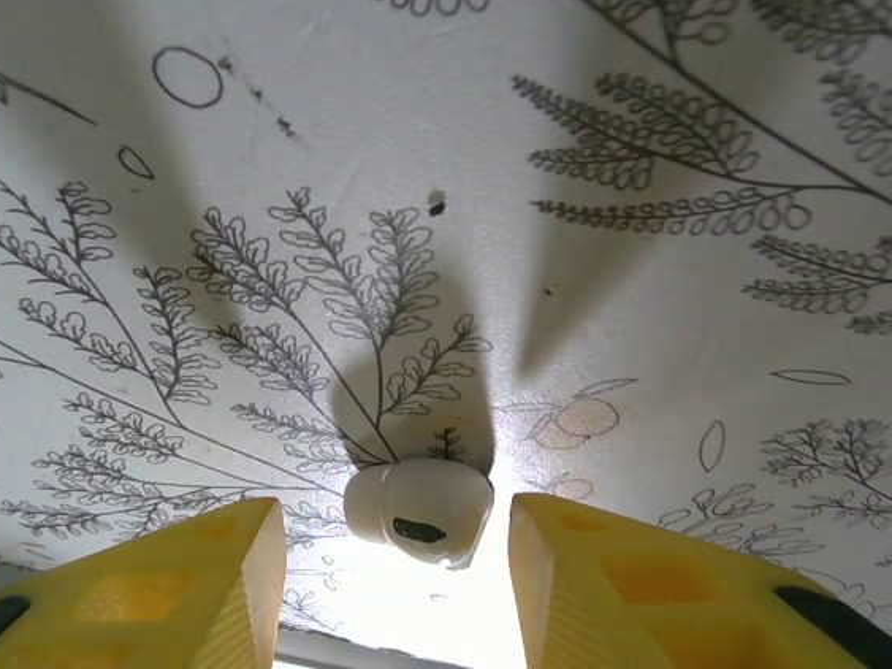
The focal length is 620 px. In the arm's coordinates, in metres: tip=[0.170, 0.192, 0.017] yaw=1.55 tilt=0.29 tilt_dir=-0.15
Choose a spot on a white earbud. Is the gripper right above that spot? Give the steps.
White earbud: at (419, 511)
Spot straight below the gripper: (397, 512)
Gap right in the picture ≈ 0.003 m
Gap up in the picture ≈ 0.001 m
Picture right, in the arm's axes = (cos(yaw), sin(yaw)) = (cos(1.55), sin(1.55)) = (0.021, 1.000)
Picture up, in the arm's axes = (-sin(yaw), cos(yaw)) = (-1.000, 0.021)
Move = gap right × picture right + gap up × picture up = 0.003 × (0.021, 1.000) + 0.001 × (-1.000, 0.021) = (-0.001, 0.003) m
Target = tip + move = (0.170, 0.192) + (-0.001, 0.003) = (0.169, 0.195) m
Distance to move = √((-0.001)² + 0.003²) = 0.003 m
Lined up (within 0.02 m)? 0.003 < 0.02, so yes
